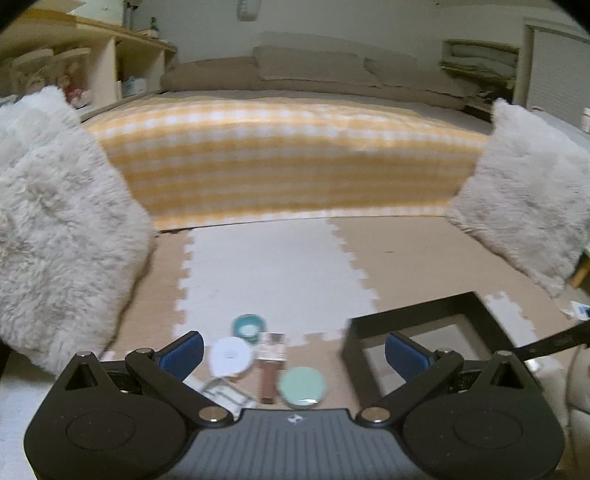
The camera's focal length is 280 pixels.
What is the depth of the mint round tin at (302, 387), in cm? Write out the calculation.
Physical span ≈ 5.2 cm
Edge pixels: (277, 387), (326, 387)
Apparent span = 326 − 277 = 49 px
Distance from the camera = focal length × physical span ÷ apparent span = 280 × 5.2 ÷ 49 = 29.7 cm
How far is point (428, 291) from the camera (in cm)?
41.7
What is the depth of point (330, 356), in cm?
32.5
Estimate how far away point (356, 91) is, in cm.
130.7
